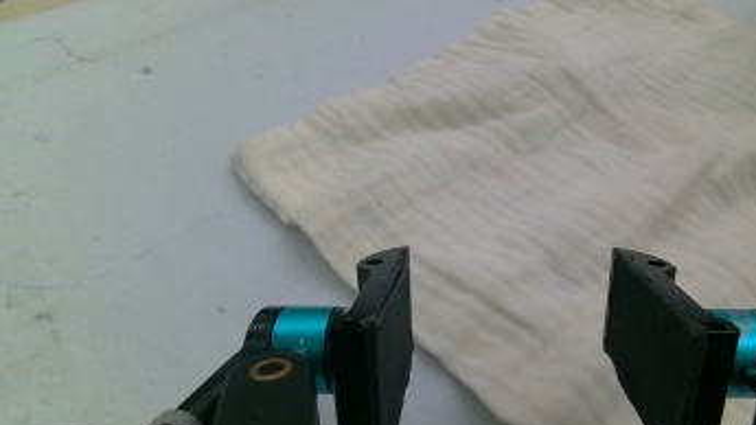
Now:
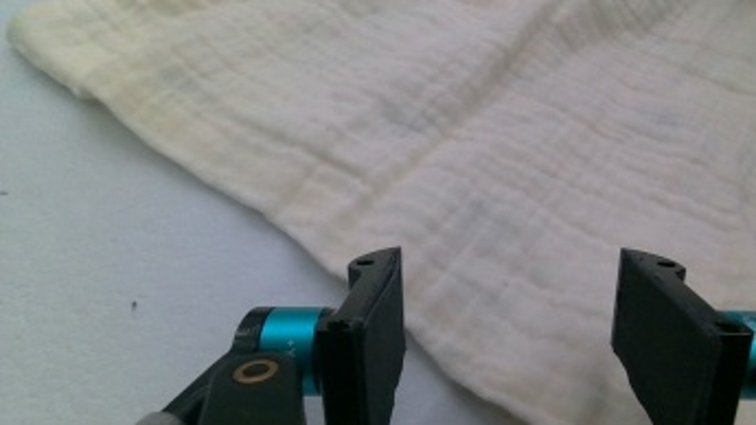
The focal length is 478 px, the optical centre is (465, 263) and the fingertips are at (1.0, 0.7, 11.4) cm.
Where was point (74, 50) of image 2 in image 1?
[282, 177]
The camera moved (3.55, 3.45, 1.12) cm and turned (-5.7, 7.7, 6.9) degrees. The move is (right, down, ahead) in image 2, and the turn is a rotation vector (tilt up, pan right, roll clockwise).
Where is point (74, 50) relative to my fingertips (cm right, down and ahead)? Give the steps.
Match in image 1: (282, 177)
Lens distortion: small
Corrected for the turn = (282, 177) rotated by (5.7, -7.7, -6.9) degrees = (186, 148)
Disparity in x = 186 - 74 = 112 px
Pixels from centre = 186 - 465 = -279 px
Depth = (focal length * move right - pixels from centre * move ahead) / disparity = (478 * 3.55 - (-279) * 1.12) / 112 = (1696.9 - (-312.48)) / 112 = 2009.38 / 112 = 17.9 cm
Right of the camera: about -14.8 cm
Down from the camera: about -8.1 cm
Offset = (right, down, depth) - fingertips = (-14.8, -8.1, 17.9) - (1.0, 0.7, 11.4) = (-15.8, -8.8, 6.5) cm
Would closing now pinch that exact spot? no
